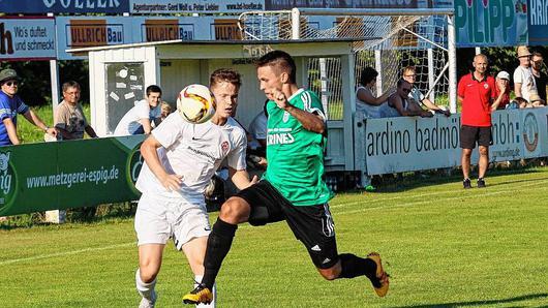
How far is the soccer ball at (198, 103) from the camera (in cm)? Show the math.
Edges: (195, 83), (195, 123)
True span ≈ 27.7 cm
Span in pixels = 123 - 83 = 40 px
Focal length ≈ 1330 px
Distance from the camera = focal length · true span / span in pixels = 1330 · 27.7 / 40 = 921.0 cm
